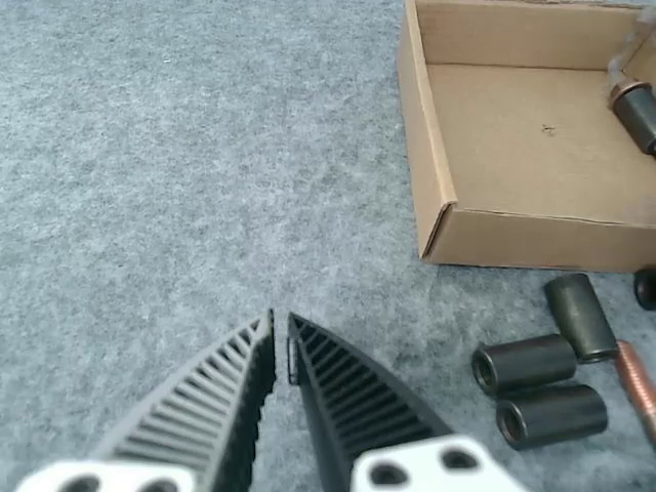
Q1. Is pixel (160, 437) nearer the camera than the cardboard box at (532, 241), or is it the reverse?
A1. pixel (160, 437)

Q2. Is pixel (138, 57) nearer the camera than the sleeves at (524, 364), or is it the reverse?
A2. sleeves at (524, 364)

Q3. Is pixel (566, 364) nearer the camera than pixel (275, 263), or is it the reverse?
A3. pixel (566, 364)

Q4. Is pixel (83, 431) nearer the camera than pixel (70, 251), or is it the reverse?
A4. pixel (83, 431)

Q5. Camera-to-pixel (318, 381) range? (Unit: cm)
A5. 10.4

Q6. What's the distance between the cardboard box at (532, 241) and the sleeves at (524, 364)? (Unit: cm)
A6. 5.4

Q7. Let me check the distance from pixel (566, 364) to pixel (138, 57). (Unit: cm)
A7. 30.1

